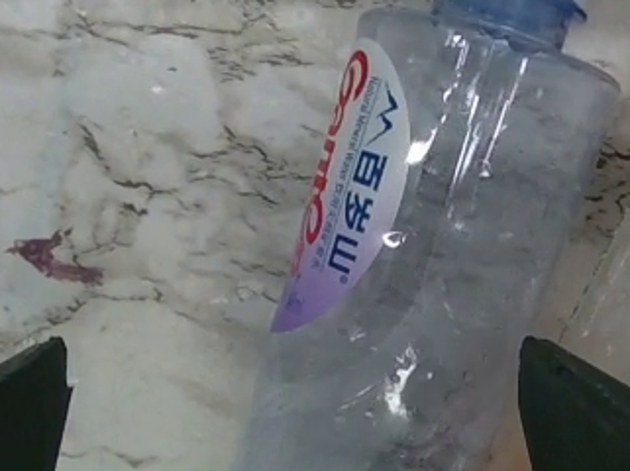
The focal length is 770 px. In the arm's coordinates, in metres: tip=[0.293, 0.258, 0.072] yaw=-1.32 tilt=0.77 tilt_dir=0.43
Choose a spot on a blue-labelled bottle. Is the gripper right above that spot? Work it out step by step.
Blue-labelled bottle: pixel (464, 132)
Where the gripper would land: (298, 352)
Error right in the picture ≈ 0.033 m
Error up in the picture ≈ 0.043 m
Picture right, in the arm's axes = (cos(yaw), sin(yaw)) = (cos(-1.32), sin(-1.32)) = (0.248, -0.969)
Picture up, in the arm's axes = (-sin(yaw), cos(yaw)) = (0.969, 0.248)
Move = error right × picture right + error up × picture up = 0.033 × (0.248, -0.969) + 0.043 × (0.969, 0.248) = (0.050, -0.021) m
Goal = tip + move = (0.293, 0.258) + (0.050, -0.021) = (0.343, 0.237) m
Length of the move = √(0.050² + (-0.021)²) = 0.054 m
Lined up (within 0.02 m)? 0.054 ≥ 0.02, so no
